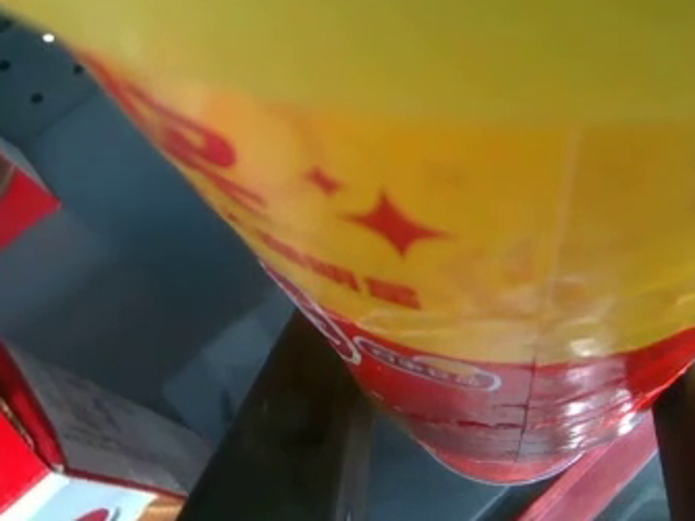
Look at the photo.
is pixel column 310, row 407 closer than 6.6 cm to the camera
No
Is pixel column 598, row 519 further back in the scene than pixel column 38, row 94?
No
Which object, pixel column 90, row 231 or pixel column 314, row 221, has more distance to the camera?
pixel column 90, row 231
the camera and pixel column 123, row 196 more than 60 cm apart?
No
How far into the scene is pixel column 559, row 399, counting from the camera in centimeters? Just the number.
6.9
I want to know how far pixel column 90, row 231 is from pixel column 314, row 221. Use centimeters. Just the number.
29.9
